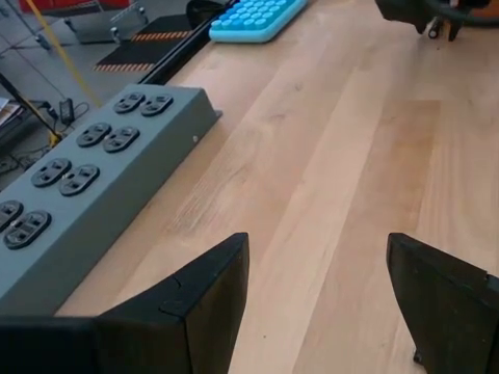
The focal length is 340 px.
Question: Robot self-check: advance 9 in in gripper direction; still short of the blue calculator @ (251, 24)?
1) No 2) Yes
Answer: 2

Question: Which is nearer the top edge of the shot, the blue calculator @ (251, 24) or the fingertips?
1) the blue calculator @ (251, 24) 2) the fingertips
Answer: 1

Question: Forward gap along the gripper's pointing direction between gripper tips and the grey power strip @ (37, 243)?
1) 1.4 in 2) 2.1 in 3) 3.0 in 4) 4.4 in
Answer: 4

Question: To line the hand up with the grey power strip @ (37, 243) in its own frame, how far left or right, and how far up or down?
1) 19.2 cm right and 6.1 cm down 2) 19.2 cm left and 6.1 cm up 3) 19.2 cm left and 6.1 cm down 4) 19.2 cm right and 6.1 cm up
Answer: 3

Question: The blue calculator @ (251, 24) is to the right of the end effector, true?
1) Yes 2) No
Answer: 2

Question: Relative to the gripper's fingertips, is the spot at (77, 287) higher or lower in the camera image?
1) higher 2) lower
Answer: 2

